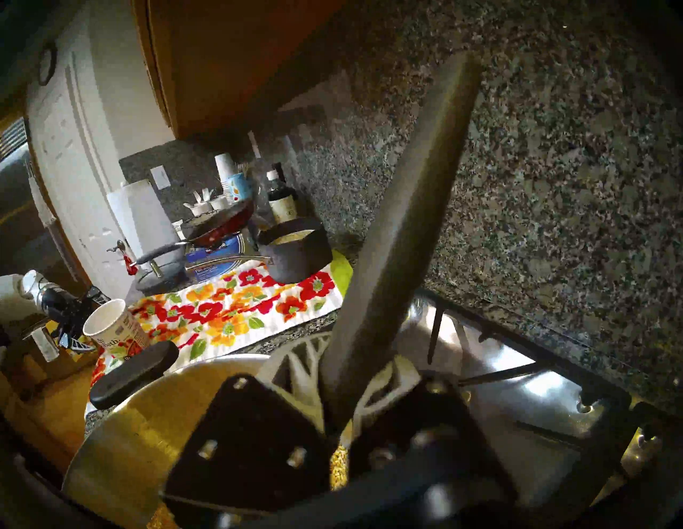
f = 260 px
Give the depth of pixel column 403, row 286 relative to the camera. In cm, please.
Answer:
It's roughly 7.1 cm from the lens.
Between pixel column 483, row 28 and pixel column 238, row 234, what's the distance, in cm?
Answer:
Close to 60.1 cm.
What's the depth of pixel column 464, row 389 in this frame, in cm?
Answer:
Roughly 23.9 cm.
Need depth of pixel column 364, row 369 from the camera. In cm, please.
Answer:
About 8.0 cm from the camera.
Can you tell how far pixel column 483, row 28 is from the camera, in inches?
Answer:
It's 8.1 in away.
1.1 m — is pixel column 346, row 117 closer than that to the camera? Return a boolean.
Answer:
true
